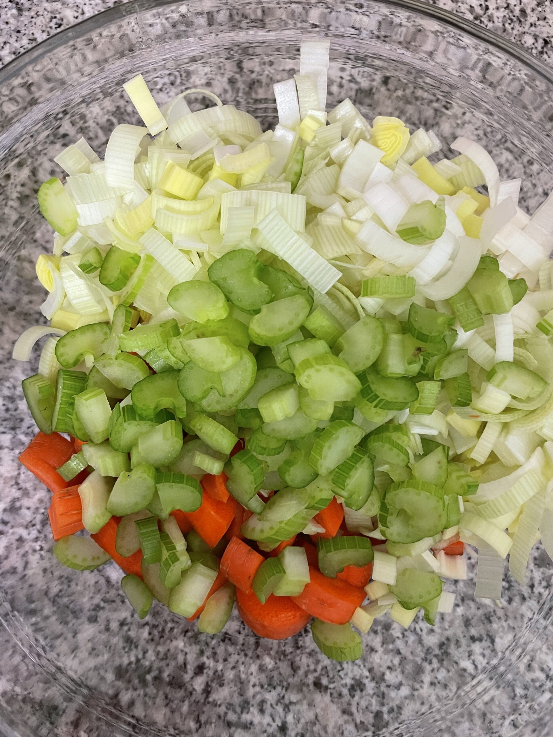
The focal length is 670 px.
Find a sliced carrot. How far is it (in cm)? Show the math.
Location: (271, 615)
Opposite edges: (236, 603), (304, 626)
Apparent size = sqrt((304 - 236)**2 + (626 - 603)**2) = 72 px
True size ~ 3.0 cm
Distance = focal length * true size / apparent size = 670 * 3.0 / 72 = 27.9 cm
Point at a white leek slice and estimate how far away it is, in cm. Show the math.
Location: (526, 535)
Opposite edges: (515, 577), (543, 479)
Apparent size = sqrt((543 - 515)**2 + (577 - 479)**2) = 102 px
True size ~ 4.1 cm
Distance = focal length * true size / apparent size = 670 * 4.1 / 102 = 26.9 cm
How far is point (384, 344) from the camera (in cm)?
23.5
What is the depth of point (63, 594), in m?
0.298
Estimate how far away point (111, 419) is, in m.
0.250
